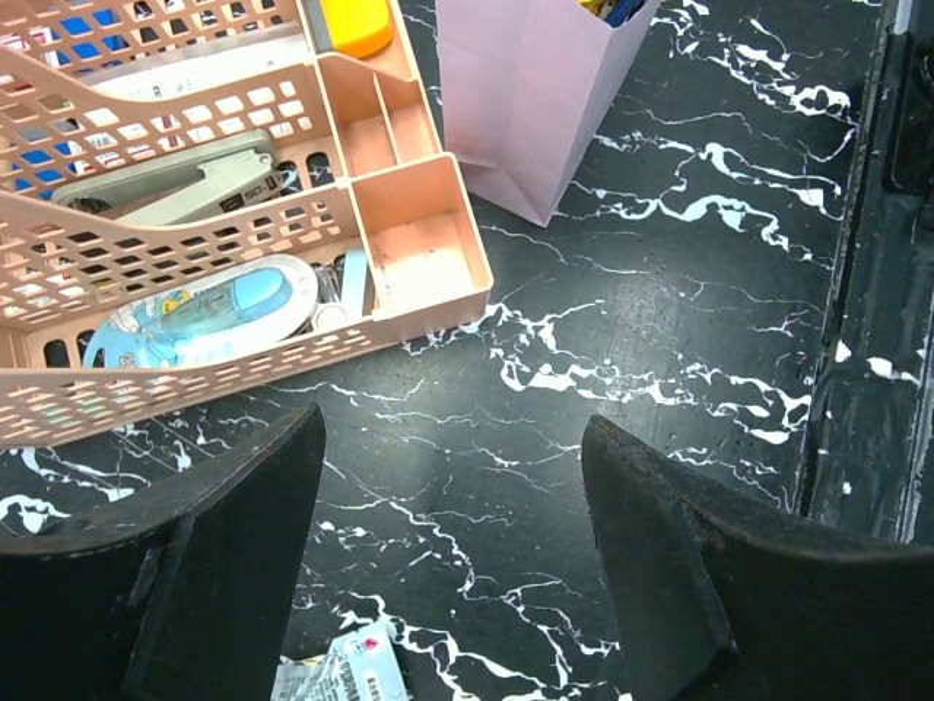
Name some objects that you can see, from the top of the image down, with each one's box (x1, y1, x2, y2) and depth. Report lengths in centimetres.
gray stapler: [51, 130, 280, 226]; 37.6 cm
white plastic packet: [271, 622, 407, 701]; 35.3 cm

